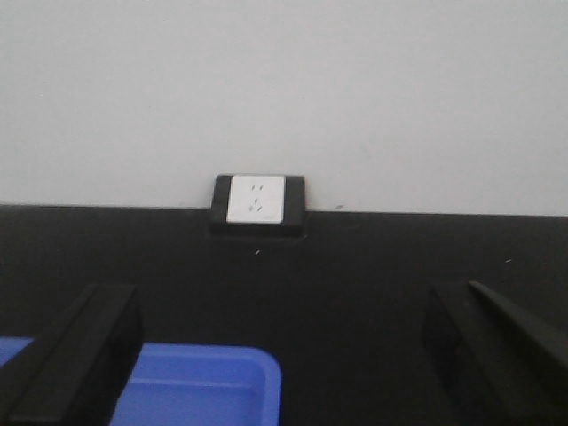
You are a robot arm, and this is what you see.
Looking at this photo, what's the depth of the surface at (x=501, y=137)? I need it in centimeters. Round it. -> 65
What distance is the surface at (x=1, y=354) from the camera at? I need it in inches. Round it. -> 17
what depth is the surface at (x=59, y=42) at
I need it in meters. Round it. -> 0.66
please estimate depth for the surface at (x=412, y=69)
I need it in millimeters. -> 625
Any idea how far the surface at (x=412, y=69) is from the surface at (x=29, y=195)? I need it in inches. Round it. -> 27
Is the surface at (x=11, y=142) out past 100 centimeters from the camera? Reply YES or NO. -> NO.
